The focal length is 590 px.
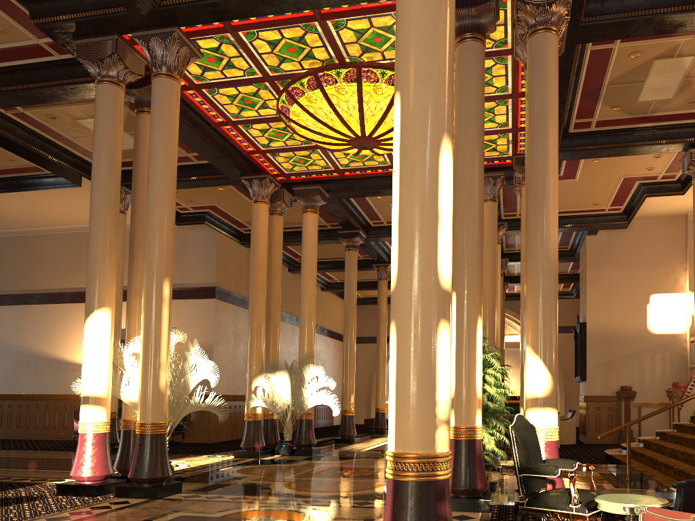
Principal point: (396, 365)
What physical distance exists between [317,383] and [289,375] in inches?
24.6

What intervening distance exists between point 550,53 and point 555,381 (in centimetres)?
366

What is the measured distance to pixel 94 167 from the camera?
7.67 meters

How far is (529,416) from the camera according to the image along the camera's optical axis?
6.45 meters

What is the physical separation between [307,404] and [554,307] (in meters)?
7.09

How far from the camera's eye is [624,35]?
24.9 ft

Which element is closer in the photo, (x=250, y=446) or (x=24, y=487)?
(x=24, y=487)

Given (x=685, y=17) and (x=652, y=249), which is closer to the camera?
(x=685, y=17)

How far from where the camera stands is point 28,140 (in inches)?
433

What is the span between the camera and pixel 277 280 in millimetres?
13171

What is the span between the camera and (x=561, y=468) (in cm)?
514

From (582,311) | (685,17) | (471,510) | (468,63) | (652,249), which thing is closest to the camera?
(471,510)

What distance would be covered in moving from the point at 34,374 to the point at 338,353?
13.3m

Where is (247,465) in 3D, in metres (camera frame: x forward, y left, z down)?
(10.83, 2.67, 1.83)

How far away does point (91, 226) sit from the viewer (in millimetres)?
7629

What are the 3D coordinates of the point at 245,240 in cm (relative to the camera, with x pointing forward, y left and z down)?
(1787, 455, -379)

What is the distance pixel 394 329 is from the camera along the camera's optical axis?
3.29 m

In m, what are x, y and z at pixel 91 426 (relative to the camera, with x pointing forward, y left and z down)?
(7.47, 3.82, 0.77)

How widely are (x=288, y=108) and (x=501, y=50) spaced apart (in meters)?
3.51

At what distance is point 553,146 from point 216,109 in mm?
6264

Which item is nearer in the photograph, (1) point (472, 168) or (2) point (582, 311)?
(1) point (472, 168)

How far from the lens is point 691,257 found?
16.0 metres

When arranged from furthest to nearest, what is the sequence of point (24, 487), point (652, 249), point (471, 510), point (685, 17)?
point (652, 249) > point (24, 487) > point (685, 17) > point (471, 510)
